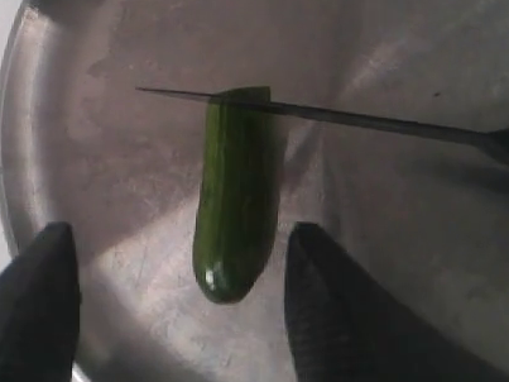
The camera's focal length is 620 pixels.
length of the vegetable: 7.7 centimeters
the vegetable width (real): 2.7 centimeters
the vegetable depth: 20.8 centimeters
